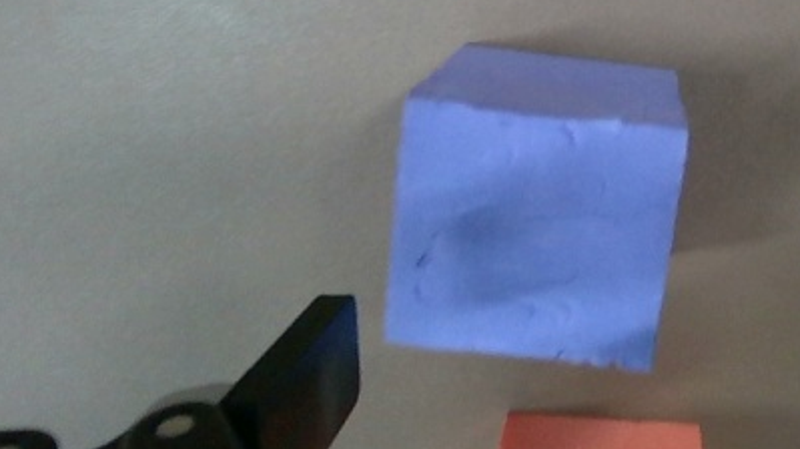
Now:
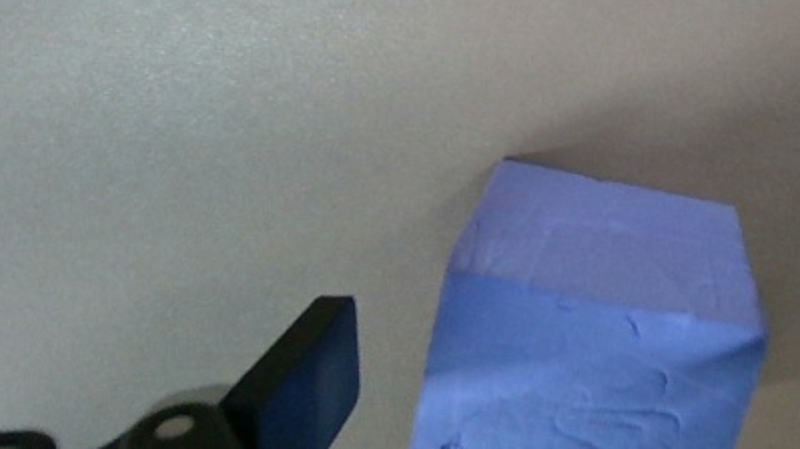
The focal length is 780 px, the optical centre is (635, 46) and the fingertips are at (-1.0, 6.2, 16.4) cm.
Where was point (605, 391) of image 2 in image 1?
[552, 200]
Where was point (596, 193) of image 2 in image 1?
[547, 62]
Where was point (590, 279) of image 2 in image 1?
[532, 102]
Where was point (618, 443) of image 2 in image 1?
[569, 247]
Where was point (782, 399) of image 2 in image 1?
[722, 260]
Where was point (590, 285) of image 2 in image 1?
[531, 105]
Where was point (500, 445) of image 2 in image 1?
[467, 256]
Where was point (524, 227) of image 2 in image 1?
[478, 78]
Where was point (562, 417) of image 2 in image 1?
[518, 226]
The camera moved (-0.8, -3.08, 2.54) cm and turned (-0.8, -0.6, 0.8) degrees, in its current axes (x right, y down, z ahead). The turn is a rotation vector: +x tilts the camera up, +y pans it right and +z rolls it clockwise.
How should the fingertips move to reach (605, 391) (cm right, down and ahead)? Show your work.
In image 1: (552, 200)
Lens distortion: small
Corrected for the turn = (552, 200) rotated by (0.8, 0.6, -0.8) degrees = (563, 190)
Shift in y = 190 - 391 = -201 px
Pixels from centre = 190 - 46 = 144 px
Depth = (focal length × move down - pixels from centre × move ahead) / shift = (780 × (-3.08) - 144 × 2.54) / (-201) = (-2402.4 - 365.76) / (-201) = -2768.16 / (-201) = 13.8 cm
Right of the camera = (x - centre x) × depth / focal length = (605 - 635) × 13.8 / 780 = -0.5 cm
Down from the camera = (y - centre y) × depth / focal length = (391 - 46) × 13.8 / 780 = 6.1 cm
Offset = (right, down, depth) - fingertips = (-0.5, 6.1, 13.8) - (-1.0, 6.2, 16.4) = (0.5, -0.1, -2.6) cm
Between the fingers? maybe
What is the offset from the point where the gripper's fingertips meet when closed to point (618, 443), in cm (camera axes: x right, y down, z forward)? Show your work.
In image 1: (569, 247)
Lens distortion: small
Corrected for the turn = (569, 247) rotated by (0.8, 0.6, -0.8) degrees = (580, 236)
Shift in y = 236 - 443 = -207 px
Pixels from centre = 236 - 46 = 190 px
Depth = (focal length × move down - pixels from centre × move ahead) / shift = (780 × (-3.08) - 190 × 2.54) / (-207) = (-2402.4 - 482.6) / (-207) = -2885 / (-207) = 13.9 cm
Right of the camera = (x - centre x) × depth / focal length = (618 - 635) × 13.9 / 780 = -0.3 cm
Down from the camera = (y - centre y) × depth / focal length = (443 - 46) × 13.9 / 780 = 7.1 cm
Offset = (right, down, depth) - fingertips = (-0.3, 7.1, 13.9) - (-1.0, 6.2, 16.4) = (0.7, 0.9, -2.5) cm
Between the fingers? maybe
